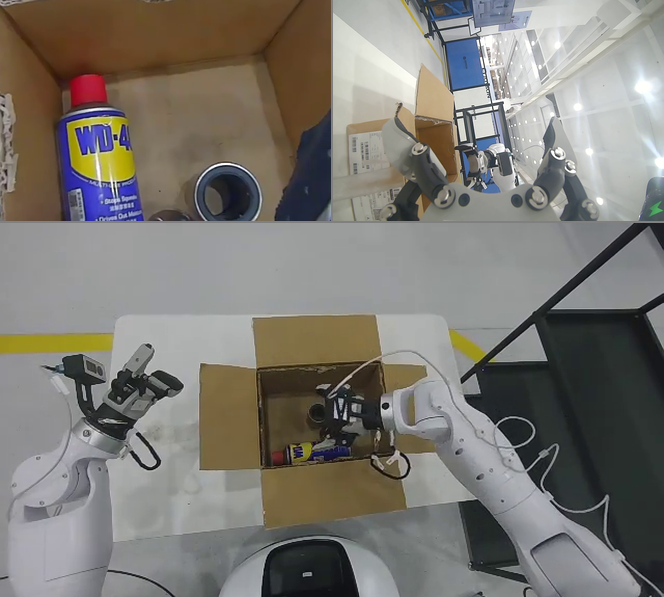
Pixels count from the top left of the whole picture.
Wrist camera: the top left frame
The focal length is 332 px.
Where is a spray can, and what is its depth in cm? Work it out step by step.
Position in the image: (103, 200)
Edge pixels: (63, 199), (138, 191)
Span in the image = sqrt((138 - 63)^2 + (199 - 191)^2) = 75 px
Actual span: about 6.1 cm
Depth = focal length * actual span / span in the image = 332 * 6.1 / 75 = 27.0 cm
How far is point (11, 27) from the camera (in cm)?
22.4
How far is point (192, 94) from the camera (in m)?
0.340
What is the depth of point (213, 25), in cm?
27.8
